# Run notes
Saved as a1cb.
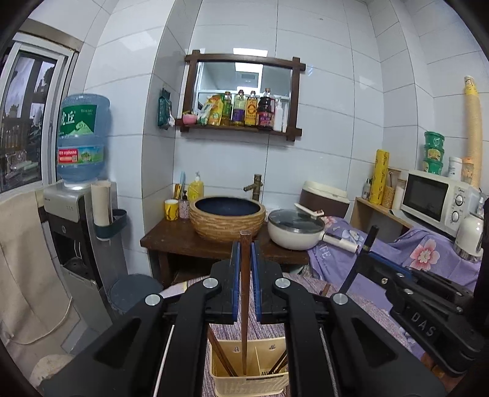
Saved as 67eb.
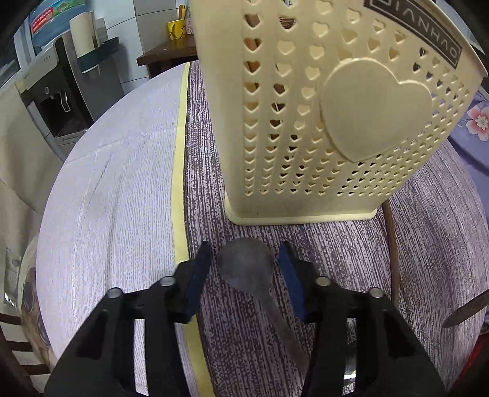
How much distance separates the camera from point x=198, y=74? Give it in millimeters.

274 millimeters

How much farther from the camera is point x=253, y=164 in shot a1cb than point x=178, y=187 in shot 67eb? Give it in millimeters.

1018 millimeters

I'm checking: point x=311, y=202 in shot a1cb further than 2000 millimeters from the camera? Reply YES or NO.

NO

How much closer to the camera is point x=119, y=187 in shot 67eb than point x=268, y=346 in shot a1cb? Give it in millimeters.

84 millimeters

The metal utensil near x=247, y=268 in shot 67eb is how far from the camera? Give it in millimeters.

122 millimeters

